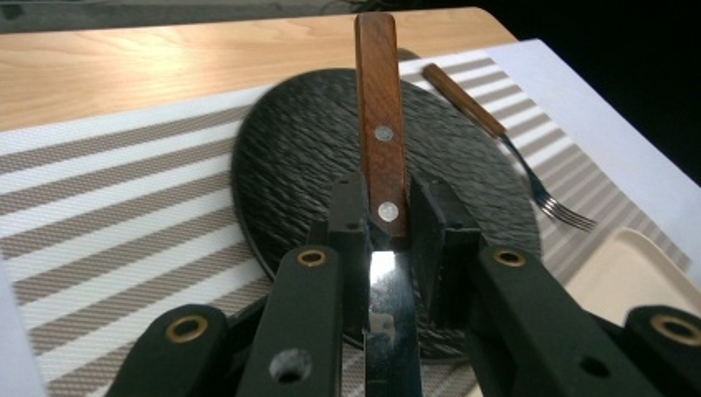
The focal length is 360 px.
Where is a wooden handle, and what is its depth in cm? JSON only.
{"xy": [437, 76], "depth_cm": 33.7}
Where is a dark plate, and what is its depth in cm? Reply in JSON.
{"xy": [295, 144], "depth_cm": 22.5}
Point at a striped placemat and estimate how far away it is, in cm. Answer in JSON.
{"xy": [123, 243], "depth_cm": 17.3}
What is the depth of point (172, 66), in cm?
27.3
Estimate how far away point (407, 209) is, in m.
0.100
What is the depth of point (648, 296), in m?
0.286
